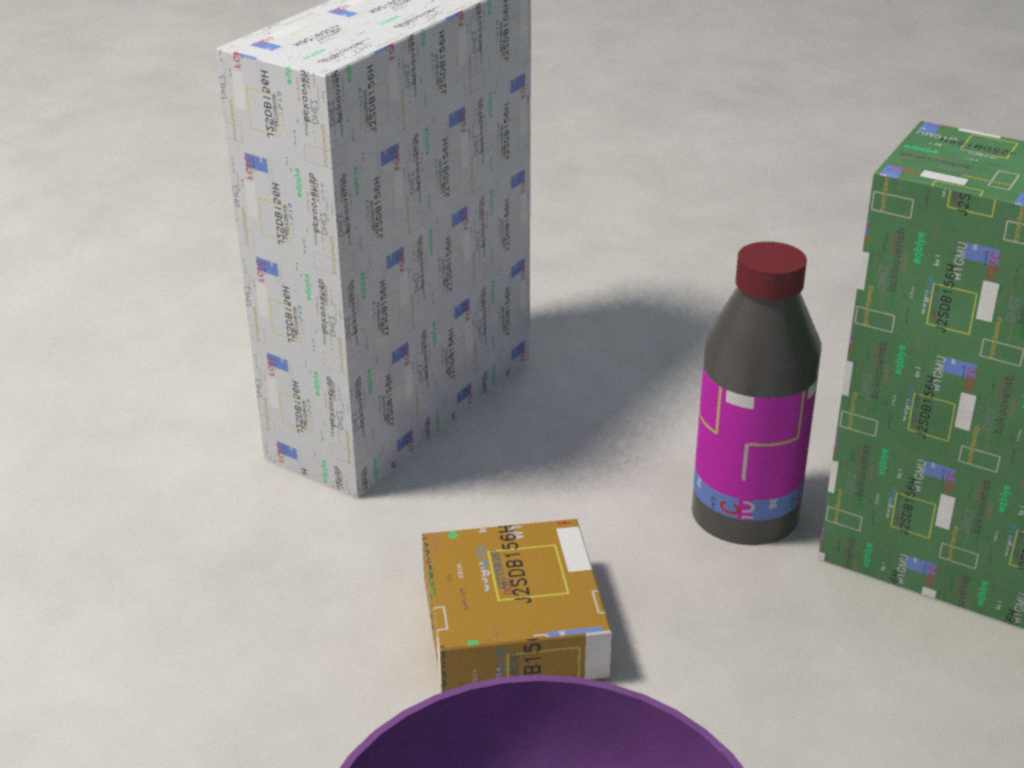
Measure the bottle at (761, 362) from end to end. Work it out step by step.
Real span ≈ 14.6 cm
Edges: (745, 544), (772, 242)
Apparent span = √((772 - 745)² + (544 - 242)²) = 303 px
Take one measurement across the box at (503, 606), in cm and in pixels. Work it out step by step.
Real span ≈ 7.2 cm
Edges: (430, 614), (600, 597)
Apparent span = √((600 - 430)² + (614 - 597)²) = 171 px
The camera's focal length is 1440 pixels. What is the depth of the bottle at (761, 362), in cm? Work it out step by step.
Distance = focal length · real span / apparent span = 1440 · 14.6 / 303 = 69.4 cm
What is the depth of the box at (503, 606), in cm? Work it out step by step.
Distance = focal length · real span / apparent span = 1440 · 7.2 / 171 = 60.6 cm
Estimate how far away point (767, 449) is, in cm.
65.4
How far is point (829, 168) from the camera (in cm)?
104.4
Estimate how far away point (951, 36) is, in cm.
127.9
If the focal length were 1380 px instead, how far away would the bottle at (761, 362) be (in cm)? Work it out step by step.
Distance = focal length · real span / apparent span = 1380 · 14.6 / 303 = 66.5 cm
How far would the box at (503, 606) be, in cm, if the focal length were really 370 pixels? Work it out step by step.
Distance = focal length · real span / apparent span = 370 · 7.2 / 171 = 15.6 cm
